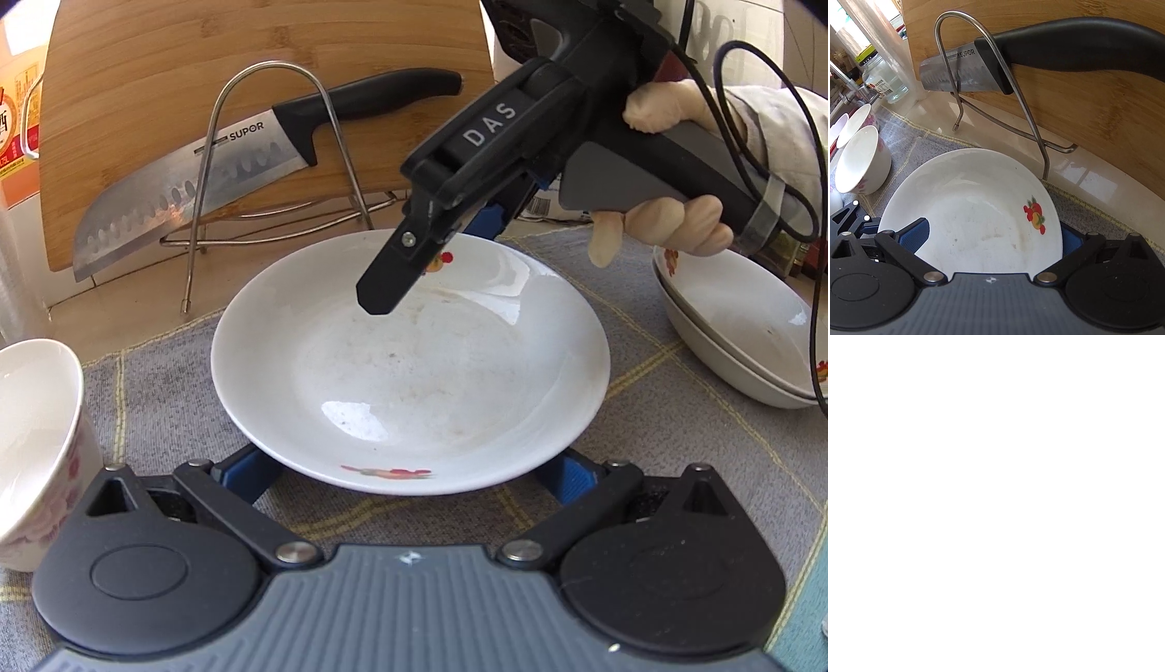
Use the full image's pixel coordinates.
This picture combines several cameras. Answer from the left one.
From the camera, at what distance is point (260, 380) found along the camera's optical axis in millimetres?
151

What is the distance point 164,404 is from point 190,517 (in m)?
0.107

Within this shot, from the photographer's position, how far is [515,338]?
0.187 meters

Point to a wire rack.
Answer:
(269, 171)

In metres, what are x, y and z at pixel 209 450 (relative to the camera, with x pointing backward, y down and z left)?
(-0.146, 0.044, 0.086)

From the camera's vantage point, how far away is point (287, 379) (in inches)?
6.45

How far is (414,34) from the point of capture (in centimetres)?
21.5

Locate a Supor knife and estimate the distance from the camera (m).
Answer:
(217, 176), 0.199 m

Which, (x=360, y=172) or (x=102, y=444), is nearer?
(x=102, y=444)

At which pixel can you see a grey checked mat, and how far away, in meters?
[155,393], 0.167 meters

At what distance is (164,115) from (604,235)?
266 millimetres

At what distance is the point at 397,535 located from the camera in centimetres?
12.3

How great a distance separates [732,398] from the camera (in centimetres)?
16.8

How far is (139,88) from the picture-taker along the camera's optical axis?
0.161 m

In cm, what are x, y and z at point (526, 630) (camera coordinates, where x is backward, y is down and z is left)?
(-4.2, 4.1, -1.7)

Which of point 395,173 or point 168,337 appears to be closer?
point 168,337

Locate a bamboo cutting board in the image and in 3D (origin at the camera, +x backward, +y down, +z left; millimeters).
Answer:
(171, 78), at (-168, -176, 156)

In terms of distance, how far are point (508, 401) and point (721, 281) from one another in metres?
0.252

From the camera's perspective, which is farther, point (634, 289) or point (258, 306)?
point (634, 289)

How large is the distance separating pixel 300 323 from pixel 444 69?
199 mm

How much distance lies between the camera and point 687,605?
0.122 feet
